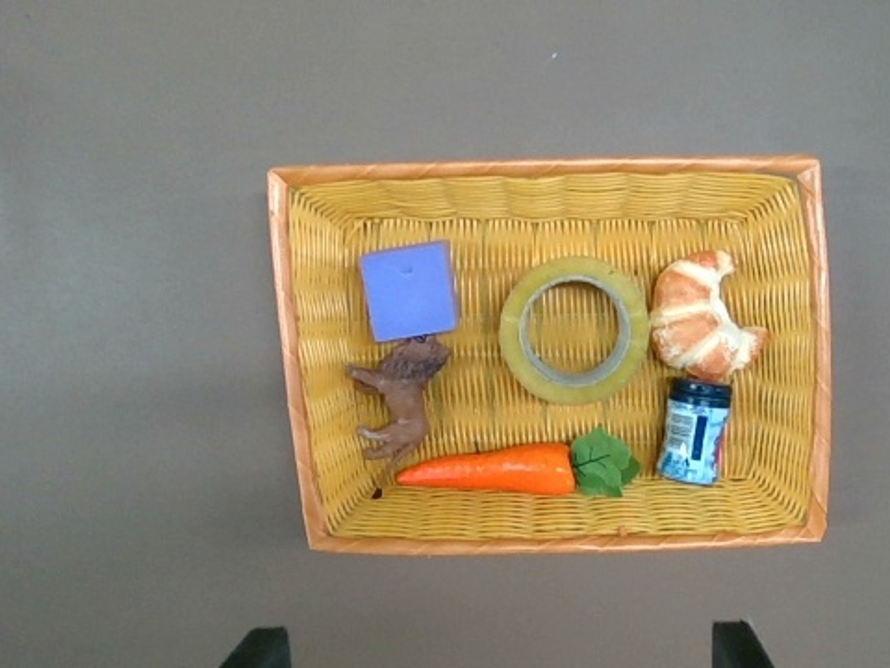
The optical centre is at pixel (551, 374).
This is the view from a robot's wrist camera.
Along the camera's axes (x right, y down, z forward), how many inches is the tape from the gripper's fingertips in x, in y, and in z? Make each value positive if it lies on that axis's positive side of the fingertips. 0.5, -2.0, 15.4
